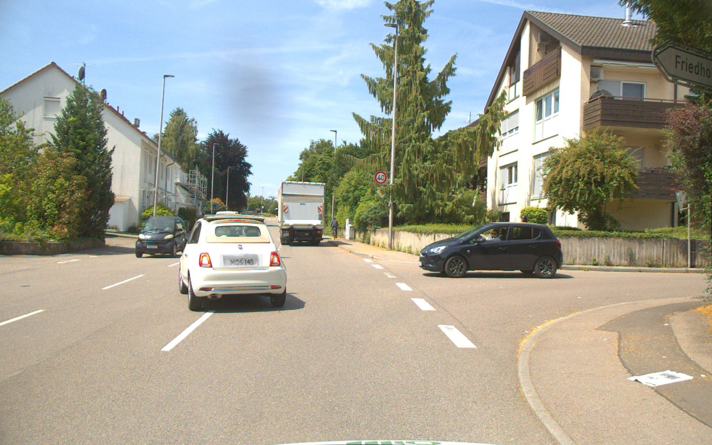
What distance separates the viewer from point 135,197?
1668 inches

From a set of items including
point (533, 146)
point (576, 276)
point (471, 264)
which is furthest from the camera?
point (533, 146)

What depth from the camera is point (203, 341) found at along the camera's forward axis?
752cm

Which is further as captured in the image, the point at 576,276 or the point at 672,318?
the point at 576,276

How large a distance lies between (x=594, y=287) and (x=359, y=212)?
975 inches

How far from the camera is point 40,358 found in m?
6.49

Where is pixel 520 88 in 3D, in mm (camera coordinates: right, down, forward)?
(8634, -6786, 32610)

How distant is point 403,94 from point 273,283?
23667 millimetres

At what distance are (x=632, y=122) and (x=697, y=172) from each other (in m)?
16.9

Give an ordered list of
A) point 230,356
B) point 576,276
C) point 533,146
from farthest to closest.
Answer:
point 533,146 → point 576,276 → point 230,356

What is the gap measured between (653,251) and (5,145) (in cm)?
2457

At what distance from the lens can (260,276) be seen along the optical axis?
32.0 feet

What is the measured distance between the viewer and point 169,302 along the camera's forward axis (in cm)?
1090

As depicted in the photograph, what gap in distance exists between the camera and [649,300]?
1158cm

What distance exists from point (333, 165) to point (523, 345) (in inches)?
1844

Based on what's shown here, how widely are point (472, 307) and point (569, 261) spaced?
10.2 m

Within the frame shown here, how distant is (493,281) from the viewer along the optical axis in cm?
1550

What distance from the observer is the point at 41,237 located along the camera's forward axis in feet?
71.7

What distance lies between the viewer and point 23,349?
696cm

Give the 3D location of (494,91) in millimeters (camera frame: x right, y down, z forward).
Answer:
(8029, -7319, 36166)

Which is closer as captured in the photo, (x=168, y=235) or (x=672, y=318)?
(x=672, y=318)

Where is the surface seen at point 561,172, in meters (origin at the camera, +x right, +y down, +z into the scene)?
(7.29, -1.61, 21.79)

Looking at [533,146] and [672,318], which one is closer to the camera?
[672,318]
